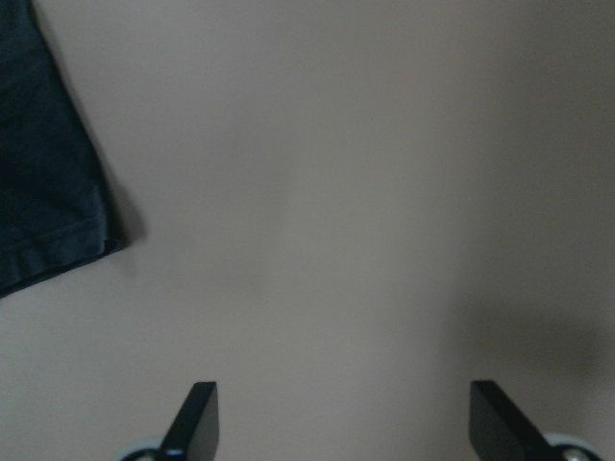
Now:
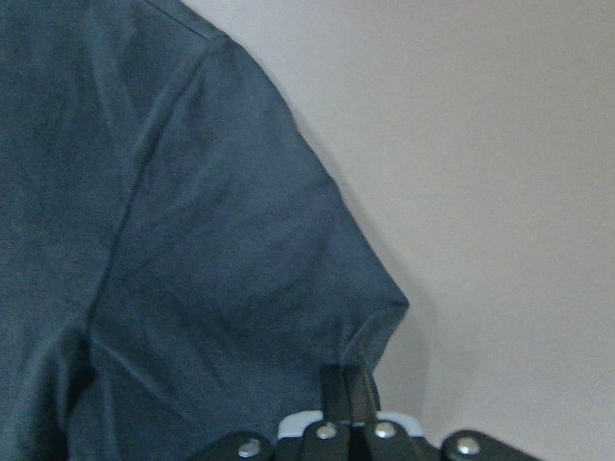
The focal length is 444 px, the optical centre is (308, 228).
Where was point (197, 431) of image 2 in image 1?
out of view
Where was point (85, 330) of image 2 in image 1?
out of view
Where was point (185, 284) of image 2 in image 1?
out of view
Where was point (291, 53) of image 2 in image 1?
out of view
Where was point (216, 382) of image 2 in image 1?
out of view
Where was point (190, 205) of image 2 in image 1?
out of view
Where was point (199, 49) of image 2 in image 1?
out of view
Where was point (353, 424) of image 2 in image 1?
on the gripper
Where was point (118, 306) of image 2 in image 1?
out of view
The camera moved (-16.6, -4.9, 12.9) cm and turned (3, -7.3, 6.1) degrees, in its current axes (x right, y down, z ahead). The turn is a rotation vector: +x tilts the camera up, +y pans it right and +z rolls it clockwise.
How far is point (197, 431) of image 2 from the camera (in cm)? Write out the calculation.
Match in image 1: out of view, so can't triangulate
Estimated depth ≈ 19.4 cm
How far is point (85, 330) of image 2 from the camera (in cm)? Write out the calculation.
Match in image 1: out of view, so can't triangulate
Estimated depth ≈ 20.7 cm
